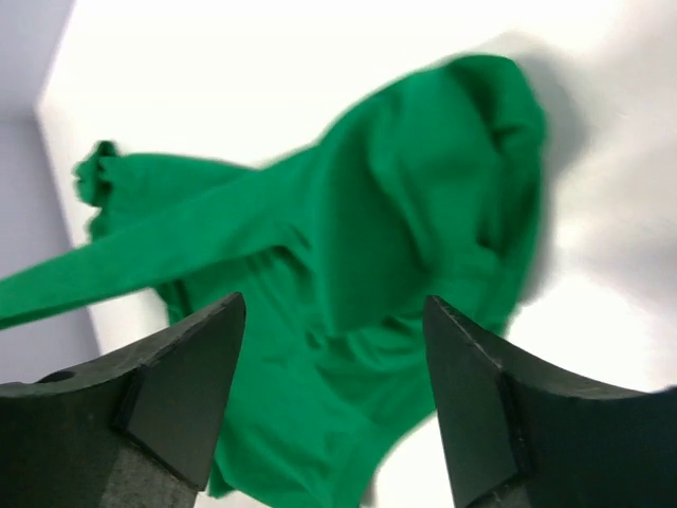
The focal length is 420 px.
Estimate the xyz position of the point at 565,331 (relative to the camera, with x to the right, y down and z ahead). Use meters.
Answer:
(0.099, 0.036, 0.187)

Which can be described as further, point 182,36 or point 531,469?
point 182,36

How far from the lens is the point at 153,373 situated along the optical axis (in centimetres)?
8.2

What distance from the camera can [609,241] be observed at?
16.9cm

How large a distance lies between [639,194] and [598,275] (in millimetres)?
36

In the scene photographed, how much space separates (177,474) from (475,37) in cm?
20.3

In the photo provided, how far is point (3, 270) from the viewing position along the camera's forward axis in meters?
0.70

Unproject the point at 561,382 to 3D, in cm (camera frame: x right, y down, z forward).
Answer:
(3.7, 2.3, 7.2)

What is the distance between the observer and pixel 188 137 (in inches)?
15.08

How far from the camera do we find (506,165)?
0.594ft

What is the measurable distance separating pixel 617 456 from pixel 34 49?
30.59 inches

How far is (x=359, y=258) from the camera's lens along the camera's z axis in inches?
7.82

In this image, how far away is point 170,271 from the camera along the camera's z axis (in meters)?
0.31

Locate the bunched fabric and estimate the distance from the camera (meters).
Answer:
(402,232), 0.202 meters

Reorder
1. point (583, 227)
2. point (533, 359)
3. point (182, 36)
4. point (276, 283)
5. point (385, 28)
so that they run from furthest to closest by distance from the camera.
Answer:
point (182, 36)
point (276, 283)
point (385, 28)
point (583, 227)
point (533, 359)

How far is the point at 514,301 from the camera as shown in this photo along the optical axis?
18.9 centimetres

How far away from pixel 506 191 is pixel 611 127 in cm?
4.6
